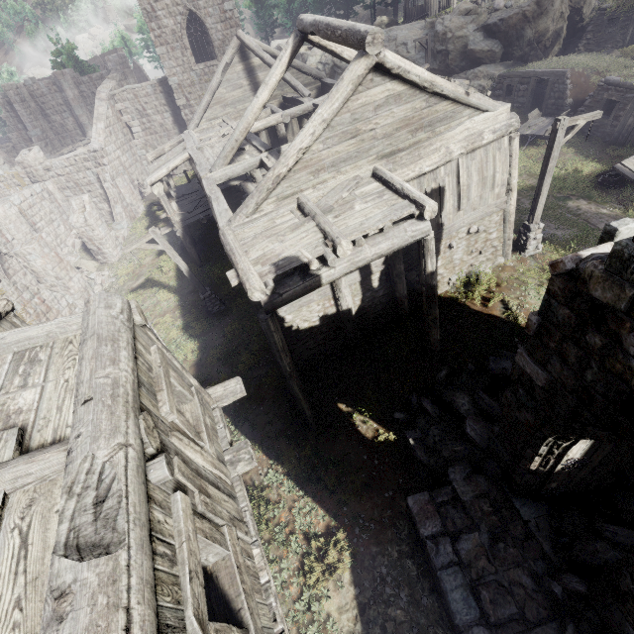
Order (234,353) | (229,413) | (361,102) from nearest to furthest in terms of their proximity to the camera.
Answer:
(361,102), (229,413), (234,353)

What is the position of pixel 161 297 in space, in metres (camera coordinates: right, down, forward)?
(-8.54, -1.06, 17.45)

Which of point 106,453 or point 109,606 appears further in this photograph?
point 106,453

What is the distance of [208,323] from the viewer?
15391mm

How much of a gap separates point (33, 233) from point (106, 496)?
26.5 meters

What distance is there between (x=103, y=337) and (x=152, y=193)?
29.1 m

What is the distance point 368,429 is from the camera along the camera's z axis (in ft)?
32.7

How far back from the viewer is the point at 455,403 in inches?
350

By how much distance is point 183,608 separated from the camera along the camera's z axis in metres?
2.37

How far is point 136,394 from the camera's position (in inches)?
126

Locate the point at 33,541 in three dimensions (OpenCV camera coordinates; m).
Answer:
(-2.07, 1.64, 2.31)

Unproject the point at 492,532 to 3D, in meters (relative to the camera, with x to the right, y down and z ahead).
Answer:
(3.83, 4.69, 6.90)

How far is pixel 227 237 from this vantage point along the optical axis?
26.1 ft

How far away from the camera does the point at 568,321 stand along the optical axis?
14.5 ft

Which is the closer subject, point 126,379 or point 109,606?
point 109,606

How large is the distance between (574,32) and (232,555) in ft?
150

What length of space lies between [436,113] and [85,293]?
19.7 m

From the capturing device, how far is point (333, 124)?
7648 mm

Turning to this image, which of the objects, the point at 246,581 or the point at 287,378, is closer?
the point at 246,581

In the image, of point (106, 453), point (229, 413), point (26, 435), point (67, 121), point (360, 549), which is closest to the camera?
point (106, 453)

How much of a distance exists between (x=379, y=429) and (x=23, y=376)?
8.53 meters

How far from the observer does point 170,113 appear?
83.7ft

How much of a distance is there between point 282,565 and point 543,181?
14.7 m
